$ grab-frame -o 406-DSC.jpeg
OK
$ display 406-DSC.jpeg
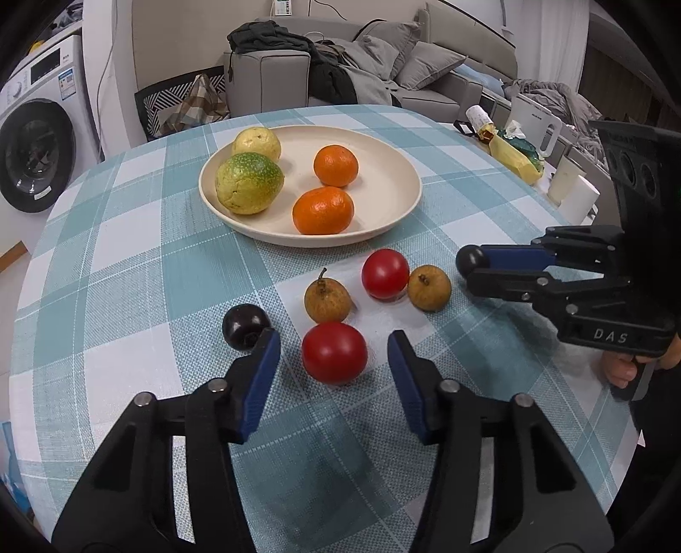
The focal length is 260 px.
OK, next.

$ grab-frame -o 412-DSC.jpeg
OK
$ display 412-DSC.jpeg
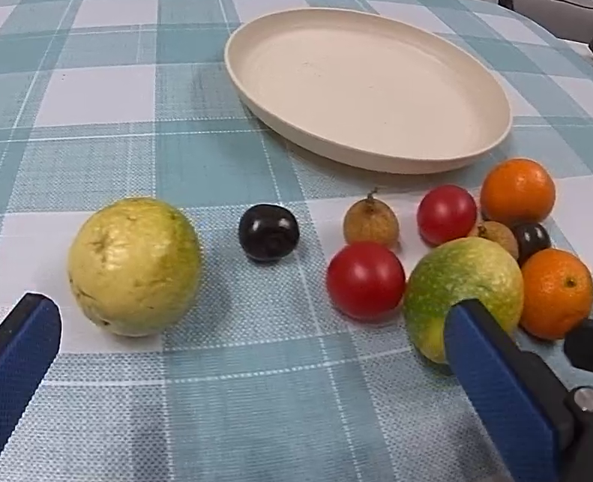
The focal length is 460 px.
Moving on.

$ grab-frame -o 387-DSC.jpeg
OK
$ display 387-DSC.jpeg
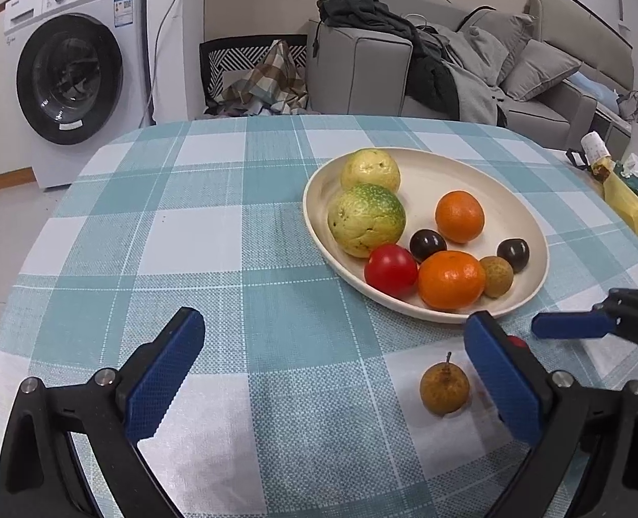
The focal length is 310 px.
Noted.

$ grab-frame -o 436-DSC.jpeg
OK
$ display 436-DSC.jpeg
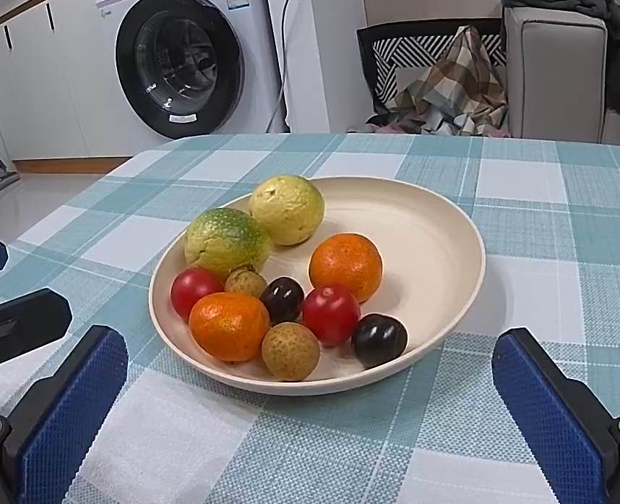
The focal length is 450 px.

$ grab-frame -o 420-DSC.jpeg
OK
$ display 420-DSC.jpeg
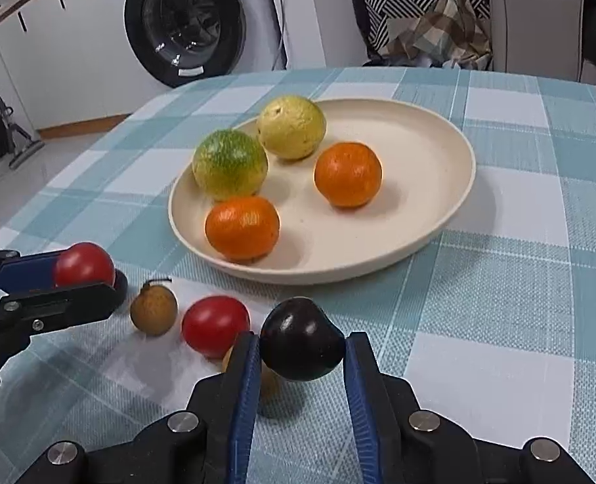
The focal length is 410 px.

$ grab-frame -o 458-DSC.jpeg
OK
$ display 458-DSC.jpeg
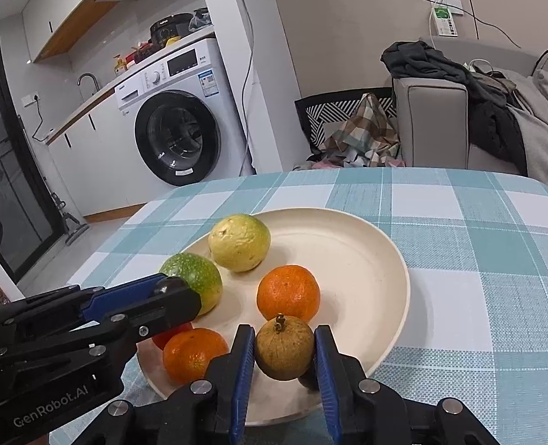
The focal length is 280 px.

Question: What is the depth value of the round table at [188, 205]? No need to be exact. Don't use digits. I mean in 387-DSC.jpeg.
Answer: Ten inches

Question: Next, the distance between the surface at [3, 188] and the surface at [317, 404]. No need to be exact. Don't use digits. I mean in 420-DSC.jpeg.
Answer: Eighty-eight inches

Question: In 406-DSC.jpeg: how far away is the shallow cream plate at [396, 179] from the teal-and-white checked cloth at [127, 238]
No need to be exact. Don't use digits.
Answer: Ten inches

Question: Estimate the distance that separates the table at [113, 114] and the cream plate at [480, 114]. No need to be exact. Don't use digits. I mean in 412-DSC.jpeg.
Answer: Ten inches

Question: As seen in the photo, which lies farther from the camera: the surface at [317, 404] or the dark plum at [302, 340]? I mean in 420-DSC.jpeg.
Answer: The surface at [317, 404]

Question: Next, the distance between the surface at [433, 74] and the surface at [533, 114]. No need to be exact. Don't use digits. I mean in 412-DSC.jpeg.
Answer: Four inches

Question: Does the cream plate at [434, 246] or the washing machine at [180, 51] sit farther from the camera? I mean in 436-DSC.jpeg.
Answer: The washing machine

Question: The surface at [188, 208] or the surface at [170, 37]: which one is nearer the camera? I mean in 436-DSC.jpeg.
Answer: The surface at [188, 208]

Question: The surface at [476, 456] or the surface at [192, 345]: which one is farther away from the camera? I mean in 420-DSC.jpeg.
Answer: The surface at [192, 345]

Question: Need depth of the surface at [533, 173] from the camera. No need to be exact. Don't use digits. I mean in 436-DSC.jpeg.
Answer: Fourteen inches

